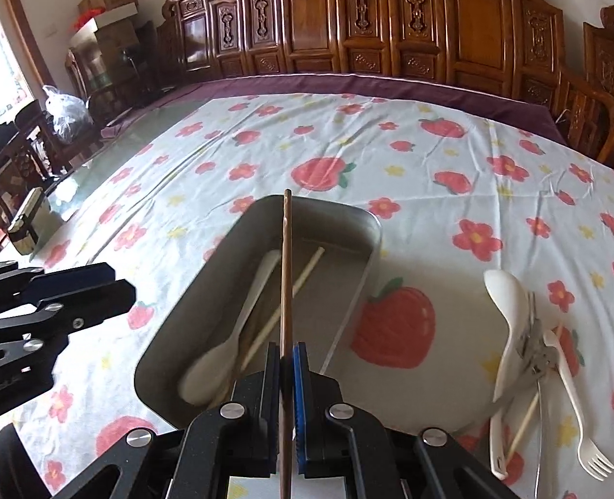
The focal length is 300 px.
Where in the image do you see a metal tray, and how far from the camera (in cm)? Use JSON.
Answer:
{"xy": [339, 221], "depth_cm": 26.3}

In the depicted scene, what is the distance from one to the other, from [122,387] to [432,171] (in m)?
0.430

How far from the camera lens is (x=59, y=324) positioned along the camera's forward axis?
8.7 centimetres

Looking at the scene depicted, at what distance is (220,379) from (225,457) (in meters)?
0.154

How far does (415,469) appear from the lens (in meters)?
0.060

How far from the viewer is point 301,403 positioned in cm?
8.2

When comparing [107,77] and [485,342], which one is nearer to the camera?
[485,342]

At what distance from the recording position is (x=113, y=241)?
36.3 centimetres

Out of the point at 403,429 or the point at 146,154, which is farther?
the point at 146,154

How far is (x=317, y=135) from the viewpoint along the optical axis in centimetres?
46.1

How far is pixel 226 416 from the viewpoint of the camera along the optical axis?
72 millimetres

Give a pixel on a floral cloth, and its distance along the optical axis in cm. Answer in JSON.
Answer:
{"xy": [200, 156], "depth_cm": 48.2}

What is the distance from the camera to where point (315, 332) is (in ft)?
0.764

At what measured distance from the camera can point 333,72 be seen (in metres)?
1.137

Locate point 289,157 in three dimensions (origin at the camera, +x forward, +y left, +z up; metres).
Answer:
(0.424, 0.025, 0.135)

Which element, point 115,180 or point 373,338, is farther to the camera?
point 115,180

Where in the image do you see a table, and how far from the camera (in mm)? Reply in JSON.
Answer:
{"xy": [385, 85], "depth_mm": 920}

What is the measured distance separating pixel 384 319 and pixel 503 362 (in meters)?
0.106

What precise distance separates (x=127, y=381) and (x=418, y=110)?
60.5 centimetres

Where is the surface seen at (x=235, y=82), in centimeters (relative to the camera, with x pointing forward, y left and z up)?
(122.9, 32.0, 79.7)
